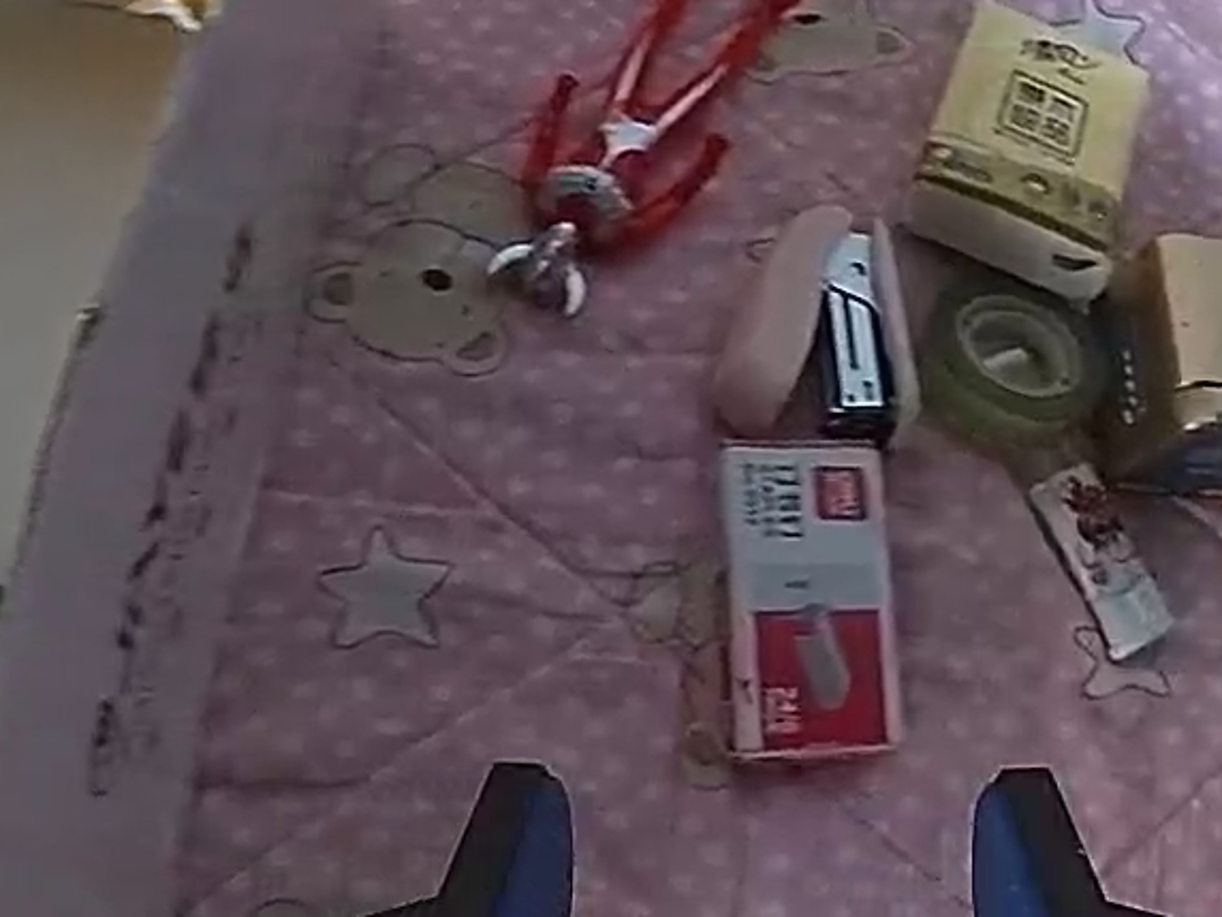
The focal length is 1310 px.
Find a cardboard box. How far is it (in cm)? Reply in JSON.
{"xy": [808, 591], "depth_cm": 28.6}
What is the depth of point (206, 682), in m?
0.26
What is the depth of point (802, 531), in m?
0.29
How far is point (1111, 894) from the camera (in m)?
0.29
